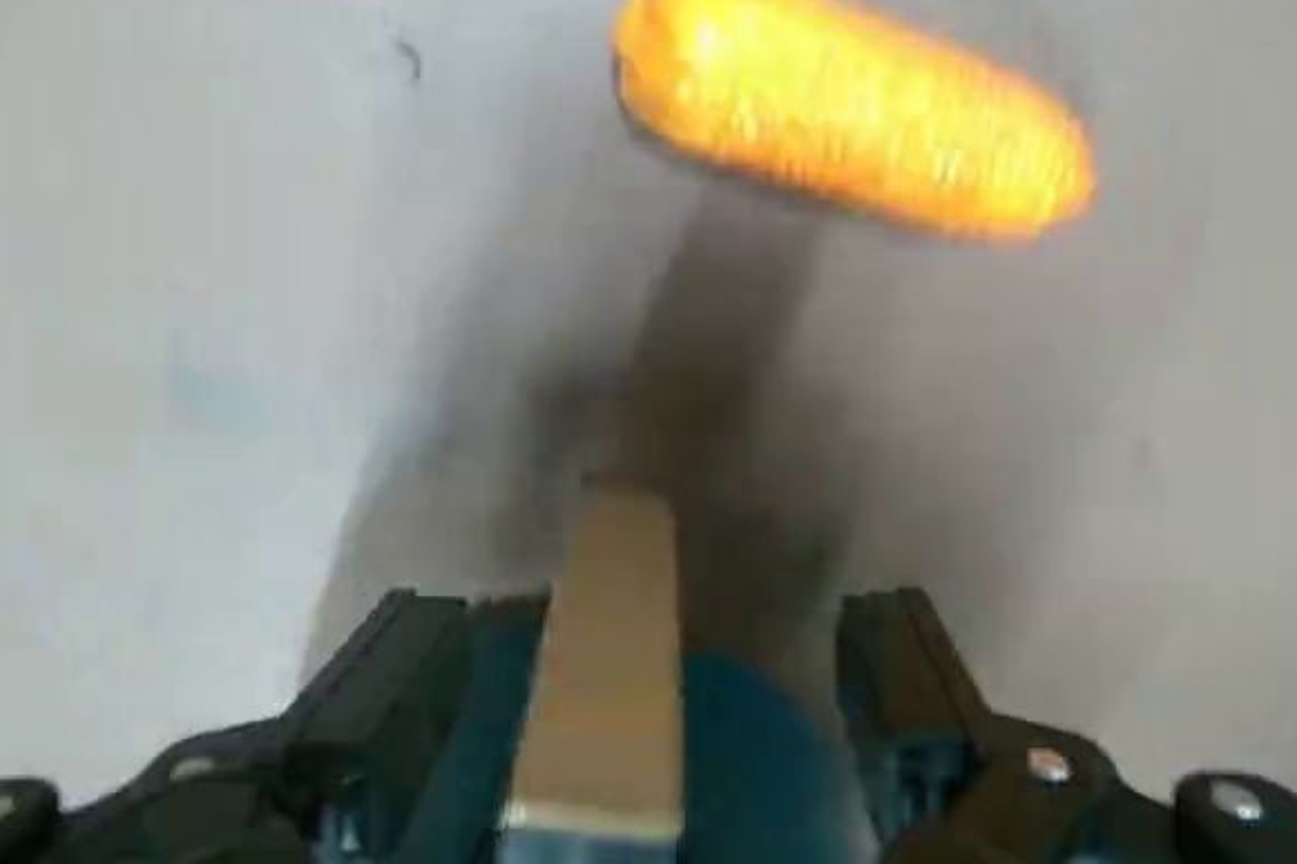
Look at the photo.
Q: Measure the width of the corn from the image.
A: Approx. 0.047 m.
Q: Give an estimate of the overall length of the corn.
A: Approx. 0.133 m.
